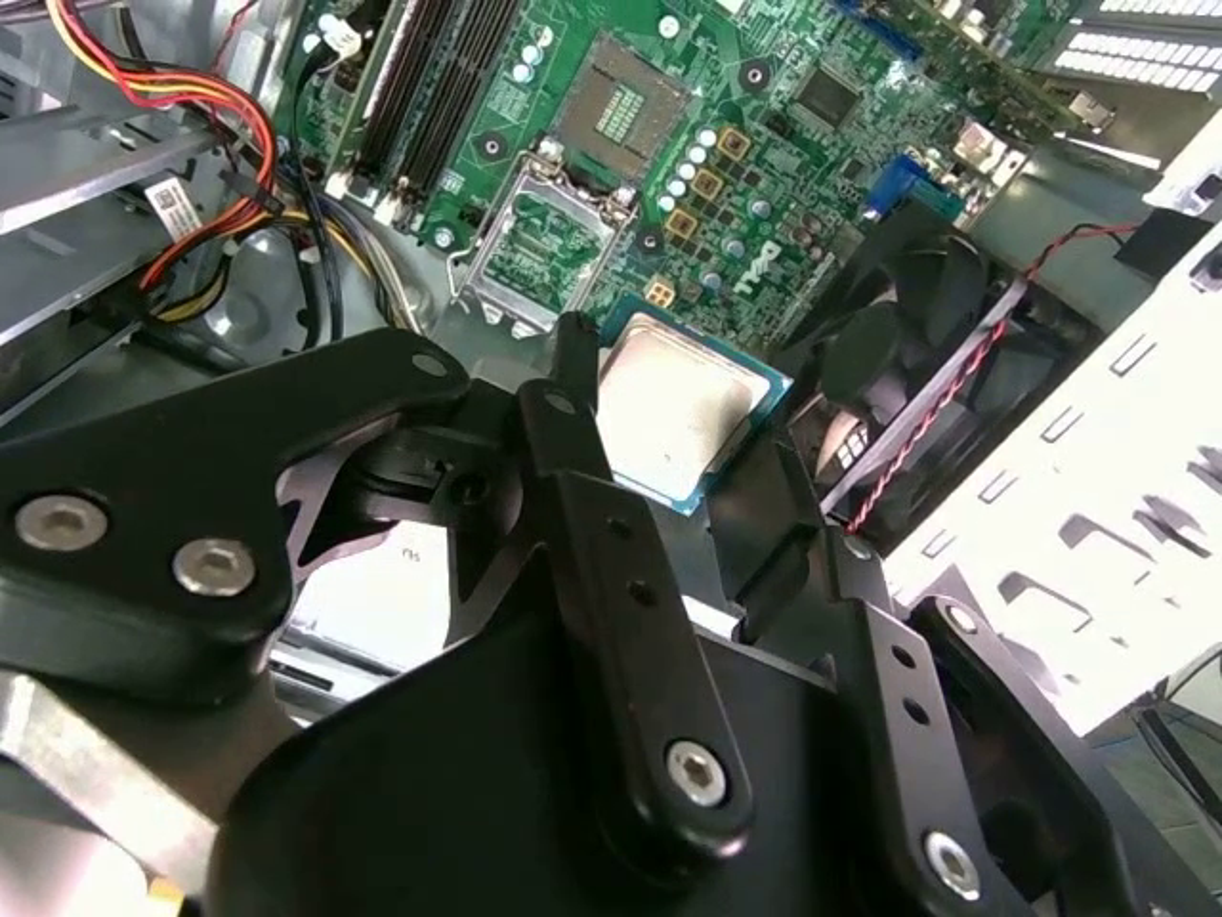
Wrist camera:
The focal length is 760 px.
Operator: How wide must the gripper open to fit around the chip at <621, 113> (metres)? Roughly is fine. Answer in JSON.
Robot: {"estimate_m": 0.04}
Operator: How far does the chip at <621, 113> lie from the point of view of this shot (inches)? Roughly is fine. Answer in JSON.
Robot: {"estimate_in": 12}
